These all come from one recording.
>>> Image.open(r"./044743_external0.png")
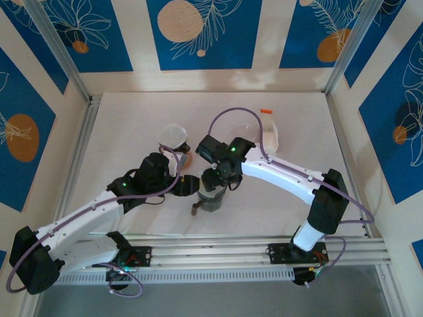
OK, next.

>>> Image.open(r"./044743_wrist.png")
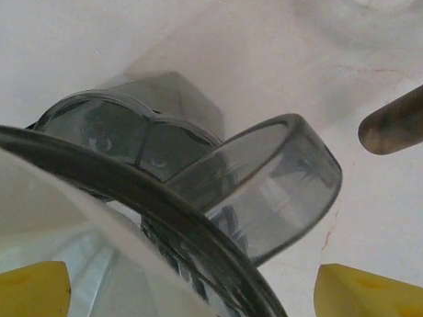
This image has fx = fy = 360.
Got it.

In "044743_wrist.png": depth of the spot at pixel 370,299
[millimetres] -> Roughly 73 millimetres from the viewpoint.
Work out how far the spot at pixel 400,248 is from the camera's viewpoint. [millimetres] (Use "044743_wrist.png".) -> Approximately 240 millimetres.
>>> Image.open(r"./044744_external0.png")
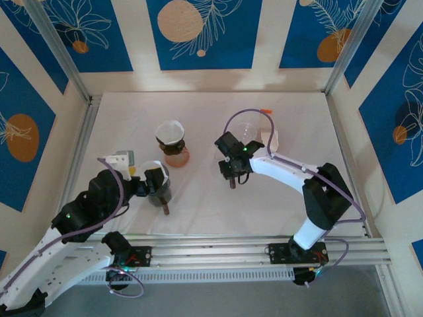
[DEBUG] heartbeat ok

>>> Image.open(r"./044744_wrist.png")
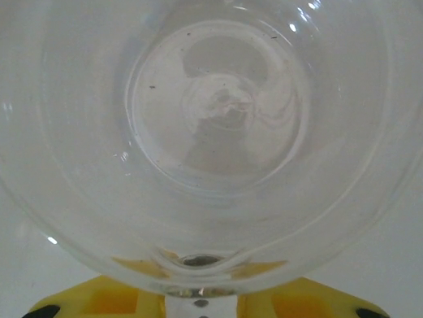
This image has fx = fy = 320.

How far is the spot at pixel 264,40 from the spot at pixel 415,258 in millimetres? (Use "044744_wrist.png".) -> ~133 millimetres
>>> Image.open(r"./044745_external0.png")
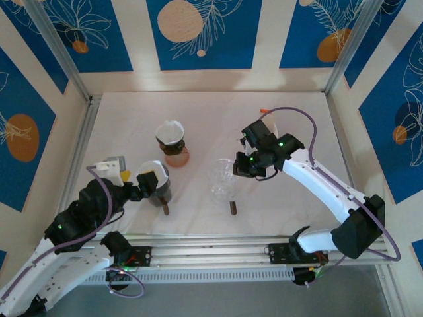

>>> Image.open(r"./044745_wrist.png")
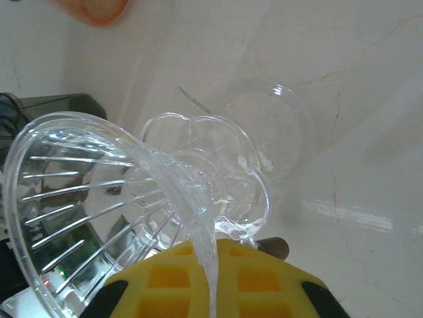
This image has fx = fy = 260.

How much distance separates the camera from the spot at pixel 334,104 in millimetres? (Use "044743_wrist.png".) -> Estimated at 215 millimetres.
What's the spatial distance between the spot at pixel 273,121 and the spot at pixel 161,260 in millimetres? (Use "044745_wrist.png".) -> Straight line: 193 millimetres.
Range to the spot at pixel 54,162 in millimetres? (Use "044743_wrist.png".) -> 79 millimetres.
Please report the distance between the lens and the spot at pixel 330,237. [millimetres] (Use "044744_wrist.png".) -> Depth: 163 millimetres.
